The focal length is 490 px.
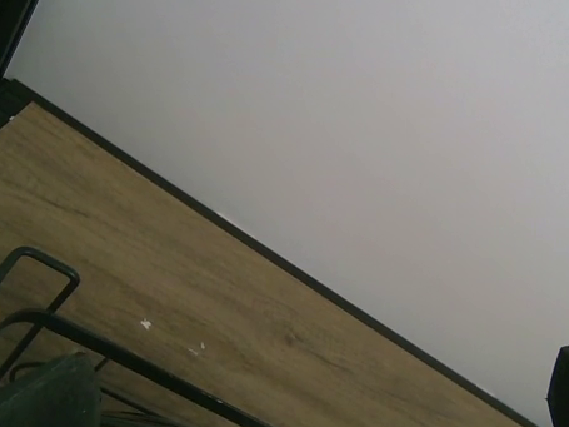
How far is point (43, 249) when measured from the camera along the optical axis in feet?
1.502

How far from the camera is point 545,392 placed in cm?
81.1

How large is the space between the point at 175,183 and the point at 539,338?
579 mm

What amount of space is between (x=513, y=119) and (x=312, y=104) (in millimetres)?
214

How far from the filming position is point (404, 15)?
44.7 centimetres

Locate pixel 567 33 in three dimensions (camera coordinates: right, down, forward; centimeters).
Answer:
(26.5, -16.9, 43.3)

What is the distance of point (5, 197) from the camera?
1.512 feet

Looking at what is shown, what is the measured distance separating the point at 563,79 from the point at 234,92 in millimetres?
336

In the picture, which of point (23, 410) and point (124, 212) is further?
point (124, 212)

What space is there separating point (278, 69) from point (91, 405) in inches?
17.60

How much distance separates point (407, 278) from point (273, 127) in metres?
0.290

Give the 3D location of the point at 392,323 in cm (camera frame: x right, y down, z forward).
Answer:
(16.4, 16.7, 73.9)

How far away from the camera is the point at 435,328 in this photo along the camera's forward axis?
73.5 centimetres

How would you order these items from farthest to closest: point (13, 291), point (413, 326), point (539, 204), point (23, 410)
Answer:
point (413, 326), point (539, 204), point (13, 291), point (23, 410)

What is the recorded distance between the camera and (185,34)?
0.494 m

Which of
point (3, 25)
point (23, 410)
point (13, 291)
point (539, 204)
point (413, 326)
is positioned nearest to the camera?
point (23, 410)

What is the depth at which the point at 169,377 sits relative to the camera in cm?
30.1

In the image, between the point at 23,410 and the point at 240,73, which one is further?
the point at 240,73

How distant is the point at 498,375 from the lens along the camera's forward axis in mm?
792

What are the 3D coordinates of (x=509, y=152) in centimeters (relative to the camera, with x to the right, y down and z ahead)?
(25.0, -6.8, 52.3)

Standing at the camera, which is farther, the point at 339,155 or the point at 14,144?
the point at 339,155

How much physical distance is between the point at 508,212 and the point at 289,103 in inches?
11.62

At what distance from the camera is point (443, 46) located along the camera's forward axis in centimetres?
46.0
